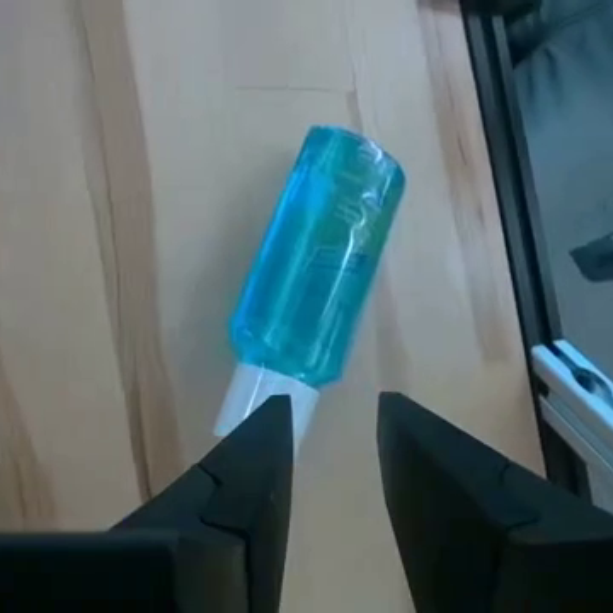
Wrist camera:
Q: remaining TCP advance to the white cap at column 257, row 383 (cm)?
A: Something like 2.5 cm.
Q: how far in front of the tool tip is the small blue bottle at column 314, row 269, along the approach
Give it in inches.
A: Looks like 1.6 in.
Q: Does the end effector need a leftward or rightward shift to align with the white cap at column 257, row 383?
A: The answer is left.
